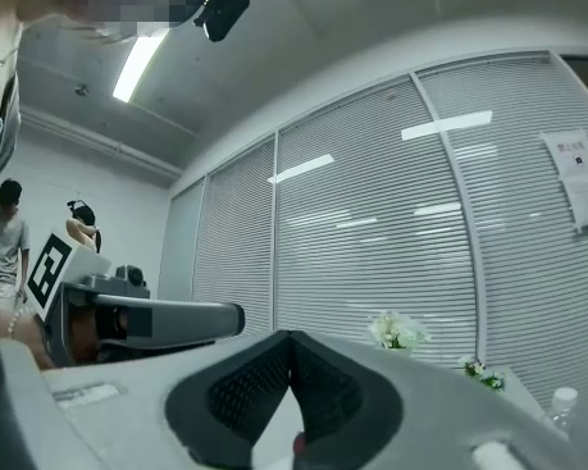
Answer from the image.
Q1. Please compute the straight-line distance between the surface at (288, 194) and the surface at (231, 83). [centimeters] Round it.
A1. 223

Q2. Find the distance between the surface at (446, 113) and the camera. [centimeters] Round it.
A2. 82

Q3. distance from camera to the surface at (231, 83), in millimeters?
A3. 2262

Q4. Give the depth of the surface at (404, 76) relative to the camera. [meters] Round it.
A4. 0.98

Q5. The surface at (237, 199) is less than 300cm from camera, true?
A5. Yes.

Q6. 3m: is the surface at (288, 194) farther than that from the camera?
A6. No.

